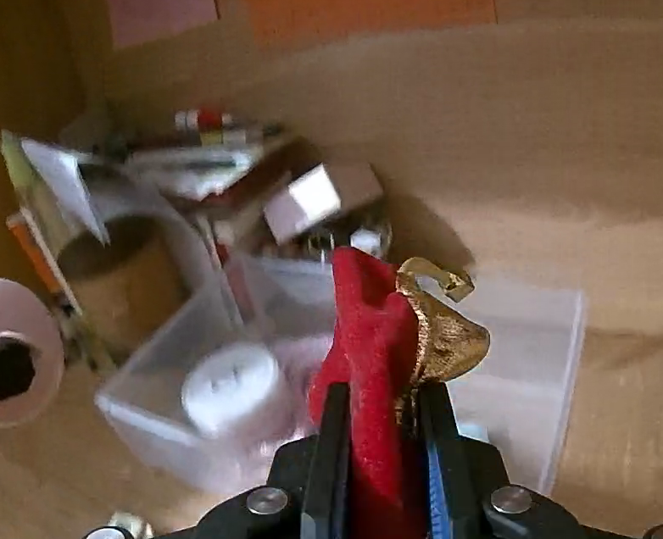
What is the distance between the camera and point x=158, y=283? That's 405 millimetres.
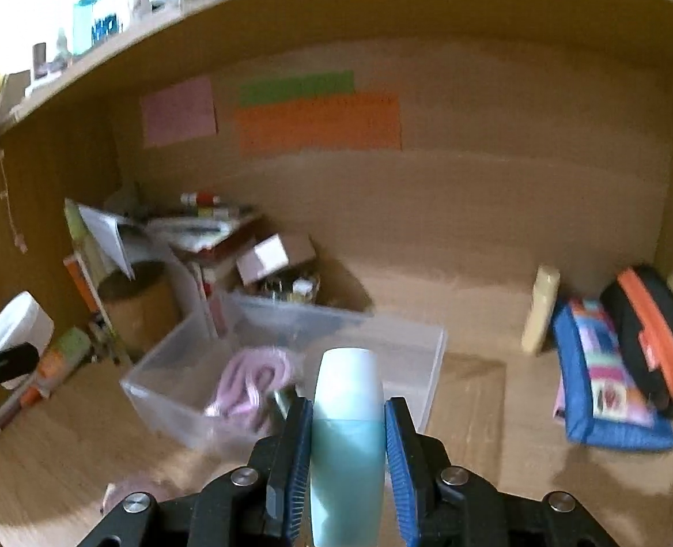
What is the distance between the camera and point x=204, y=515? That's 56 millimetres.
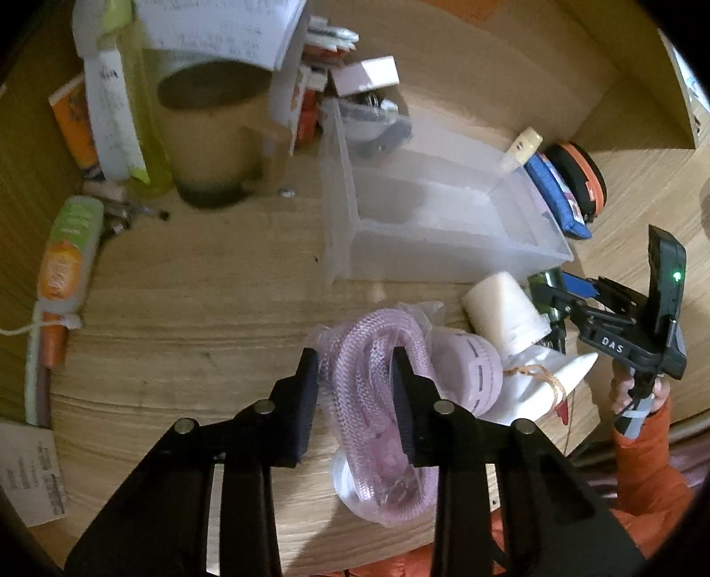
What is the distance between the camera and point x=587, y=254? That's 392 millimetres.
